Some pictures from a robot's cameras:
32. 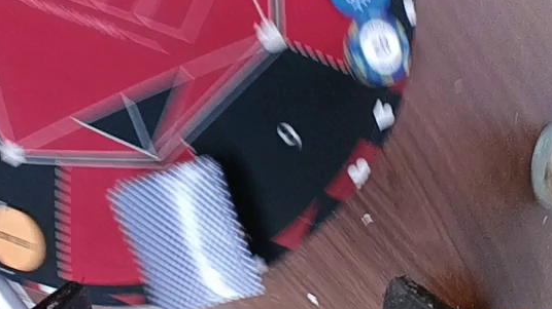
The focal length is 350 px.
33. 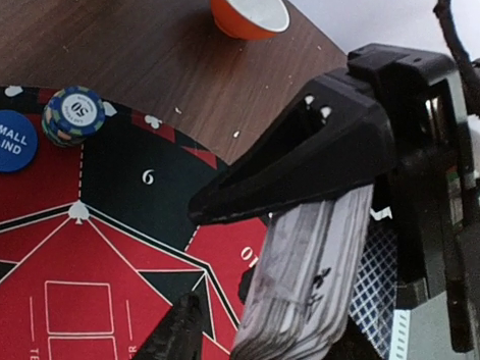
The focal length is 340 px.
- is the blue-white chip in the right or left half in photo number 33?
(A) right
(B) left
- B
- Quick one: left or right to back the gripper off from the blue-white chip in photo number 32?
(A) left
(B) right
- A
